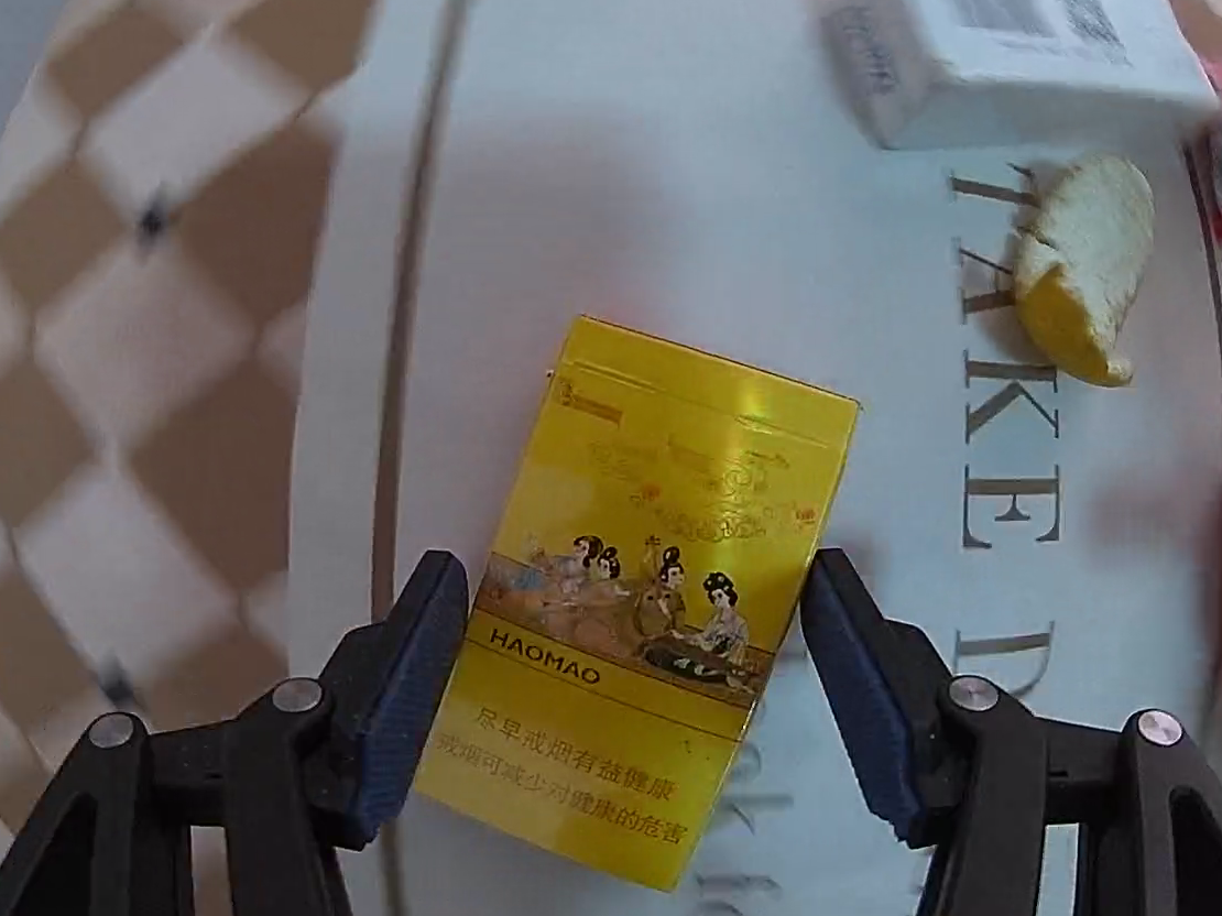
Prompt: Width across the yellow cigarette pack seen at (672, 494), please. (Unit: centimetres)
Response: 5.0 centimetres

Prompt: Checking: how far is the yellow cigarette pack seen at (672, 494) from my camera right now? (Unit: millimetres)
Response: 109 millimetres

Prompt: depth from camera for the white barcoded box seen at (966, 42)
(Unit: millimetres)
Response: 113 millimetres

